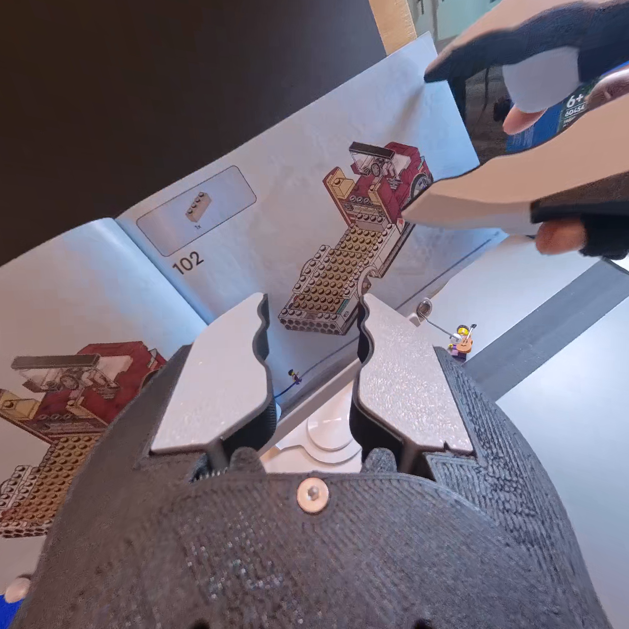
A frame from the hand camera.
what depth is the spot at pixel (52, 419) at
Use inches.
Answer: about 4.3 inches
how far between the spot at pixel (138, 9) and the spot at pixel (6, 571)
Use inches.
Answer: about 9.9 inches
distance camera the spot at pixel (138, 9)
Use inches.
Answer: about 4.1 inches
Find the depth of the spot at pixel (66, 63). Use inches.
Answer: about 3.9 inches
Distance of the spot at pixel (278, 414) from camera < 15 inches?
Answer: yes
